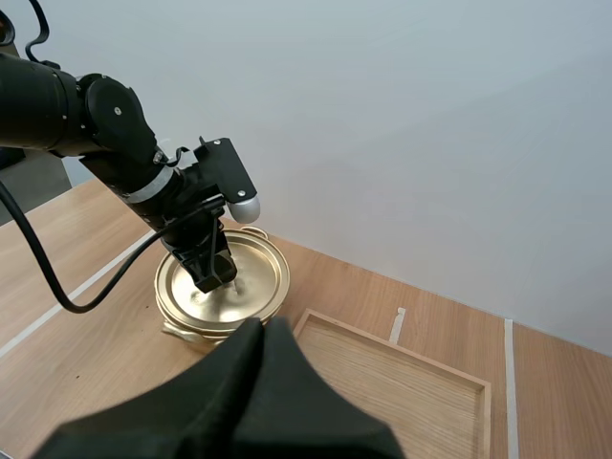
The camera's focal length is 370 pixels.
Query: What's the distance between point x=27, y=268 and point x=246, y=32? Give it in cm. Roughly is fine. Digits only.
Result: 48
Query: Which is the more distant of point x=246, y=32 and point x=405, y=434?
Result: point x=246, y=32
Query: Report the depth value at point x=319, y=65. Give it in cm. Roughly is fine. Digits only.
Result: 48
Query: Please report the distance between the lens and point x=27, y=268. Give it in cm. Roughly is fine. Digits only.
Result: 56
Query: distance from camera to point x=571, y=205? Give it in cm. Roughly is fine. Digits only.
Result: 45
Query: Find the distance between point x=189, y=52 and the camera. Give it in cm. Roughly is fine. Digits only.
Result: 54
